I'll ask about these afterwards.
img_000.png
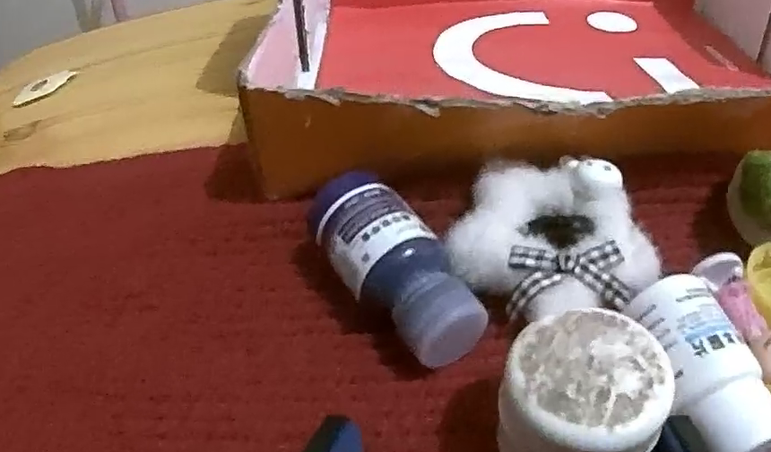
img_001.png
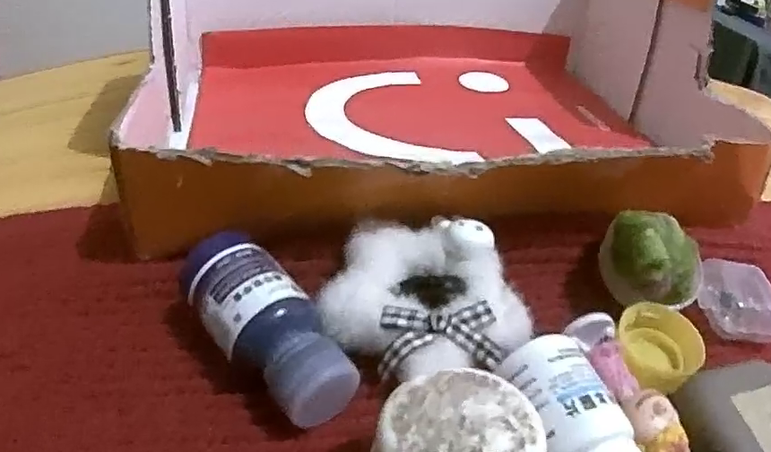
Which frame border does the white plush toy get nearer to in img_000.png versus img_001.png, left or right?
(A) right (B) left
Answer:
A
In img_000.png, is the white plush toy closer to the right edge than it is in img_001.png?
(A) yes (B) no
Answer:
A
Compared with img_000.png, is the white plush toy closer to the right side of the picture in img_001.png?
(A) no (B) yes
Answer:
A
